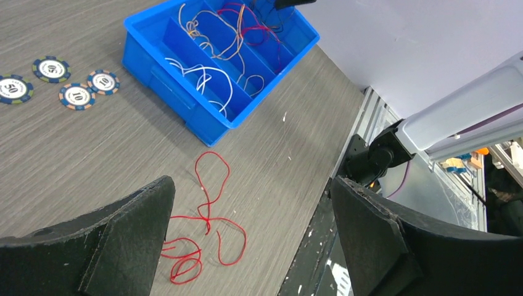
[request] What is the depth gap between the gripper fingertips and the blue plastic bin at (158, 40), along the approach direction only? Roughly is fine.
[reply] 34 centimeters
[request] need to line the fingers up with the blue plastic bin, which way, left or right?
[reply] Left
